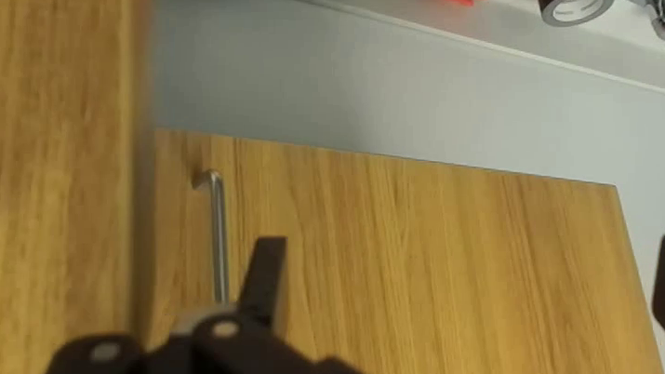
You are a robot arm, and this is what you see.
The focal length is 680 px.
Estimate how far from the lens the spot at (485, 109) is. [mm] Maybe 1127 mm.
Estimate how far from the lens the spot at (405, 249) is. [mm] Maybe 480 mm.
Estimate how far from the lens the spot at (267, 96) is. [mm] Maybe 916 mm.
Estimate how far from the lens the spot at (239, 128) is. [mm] Maybe 883 mm.
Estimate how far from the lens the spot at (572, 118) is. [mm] Maybe 1241 mm.
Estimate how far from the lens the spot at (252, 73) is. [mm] Maybe 912 mm.
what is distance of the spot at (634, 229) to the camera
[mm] Close to 1255 mm.
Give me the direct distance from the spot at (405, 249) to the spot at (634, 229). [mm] Around 925 mm, point to point.
